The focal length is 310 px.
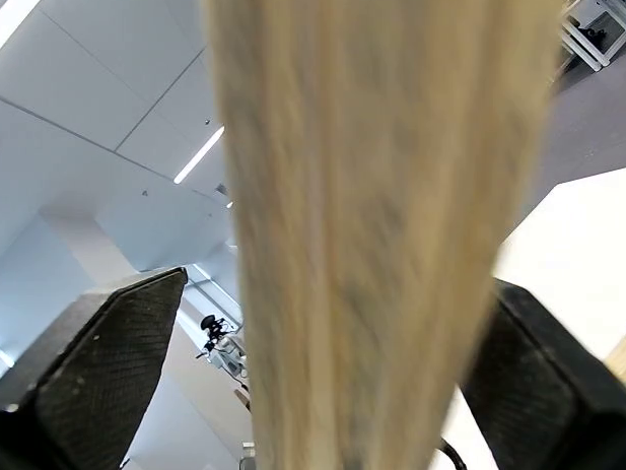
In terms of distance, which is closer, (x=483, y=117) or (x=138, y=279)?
(x=483, y=117)

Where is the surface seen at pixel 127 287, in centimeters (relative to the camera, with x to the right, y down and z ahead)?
(-4.3, 1.2, 7.0)

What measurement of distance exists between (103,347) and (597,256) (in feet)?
1.913

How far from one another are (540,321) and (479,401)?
0.93 inches

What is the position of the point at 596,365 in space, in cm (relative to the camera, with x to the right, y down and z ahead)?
(4.9, 2.3, 5.3)

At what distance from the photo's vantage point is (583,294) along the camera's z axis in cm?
40.5

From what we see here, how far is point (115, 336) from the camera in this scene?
0.062m

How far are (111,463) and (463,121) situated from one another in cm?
9.0

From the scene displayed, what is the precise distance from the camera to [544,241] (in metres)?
0.571

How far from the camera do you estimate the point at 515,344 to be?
6.0 cm

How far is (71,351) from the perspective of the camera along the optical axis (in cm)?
5.2

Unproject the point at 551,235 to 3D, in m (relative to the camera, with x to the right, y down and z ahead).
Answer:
(0.432, 0.001, 0.567)

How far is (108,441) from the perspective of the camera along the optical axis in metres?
0.057

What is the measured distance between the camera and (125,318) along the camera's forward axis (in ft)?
0.216

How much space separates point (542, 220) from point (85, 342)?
2.495ft

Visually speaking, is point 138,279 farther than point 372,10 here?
Yes

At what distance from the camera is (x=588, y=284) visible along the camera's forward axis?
411 mm

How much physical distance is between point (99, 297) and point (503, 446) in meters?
0.090

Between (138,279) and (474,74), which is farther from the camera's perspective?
(138,279)

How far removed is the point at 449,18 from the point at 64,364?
0.263ft

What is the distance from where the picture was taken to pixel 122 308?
6.5cm
